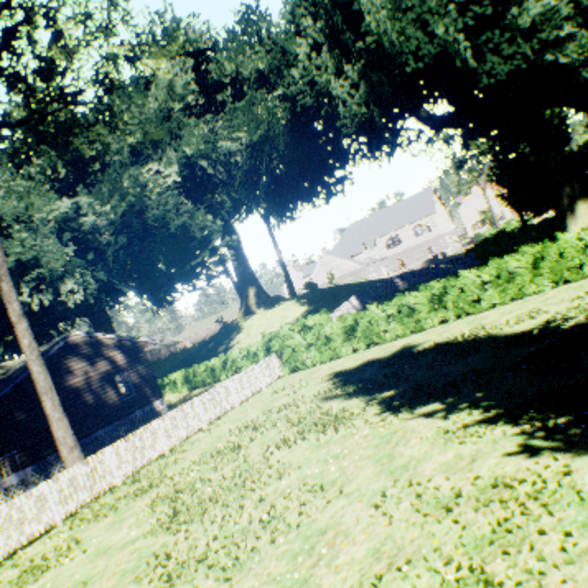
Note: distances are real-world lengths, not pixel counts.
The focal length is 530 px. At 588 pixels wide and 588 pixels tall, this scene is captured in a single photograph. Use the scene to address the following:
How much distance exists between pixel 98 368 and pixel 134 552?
2060 centimetres

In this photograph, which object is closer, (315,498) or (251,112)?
(315,498)

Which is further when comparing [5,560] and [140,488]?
[140,488]

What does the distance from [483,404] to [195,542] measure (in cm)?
655

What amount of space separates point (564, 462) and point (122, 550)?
8.87m

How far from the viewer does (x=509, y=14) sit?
24.2 m

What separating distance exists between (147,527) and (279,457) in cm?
361

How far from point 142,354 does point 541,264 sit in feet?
75.6

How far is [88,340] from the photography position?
29890 mm

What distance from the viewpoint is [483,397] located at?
1202cm

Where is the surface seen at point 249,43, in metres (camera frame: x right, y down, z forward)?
(-4.53, -24.58, 51.22)

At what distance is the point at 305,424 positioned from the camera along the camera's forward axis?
1587cm

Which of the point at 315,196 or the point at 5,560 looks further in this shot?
the point at 315,196

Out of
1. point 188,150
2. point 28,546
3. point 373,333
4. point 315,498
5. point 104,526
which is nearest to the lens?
point 315,498

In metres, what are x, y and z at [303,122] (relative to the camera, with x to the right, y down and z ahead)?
(0.65, -13.79, 42.37)

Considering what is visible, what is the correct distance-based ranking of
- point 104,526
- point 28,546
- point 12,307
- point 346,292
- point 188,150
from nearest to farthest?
point 104,526 → point 28,546 → point 12,307 → point 188,150 → point 346,292

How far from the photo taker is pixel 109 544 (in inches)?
474

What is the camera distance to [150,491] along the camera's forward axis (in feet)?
50.4

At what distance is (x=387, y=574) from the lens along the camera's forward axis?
6694 millimetres

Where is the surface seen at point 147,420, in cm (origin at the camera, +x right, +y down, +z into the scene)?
(-901, 771, 3162)

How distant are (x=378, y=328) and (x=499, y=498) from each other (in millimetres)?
18258

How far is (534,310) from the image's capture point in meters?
19.0

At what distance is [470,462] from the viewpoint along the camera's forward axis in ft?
29.5
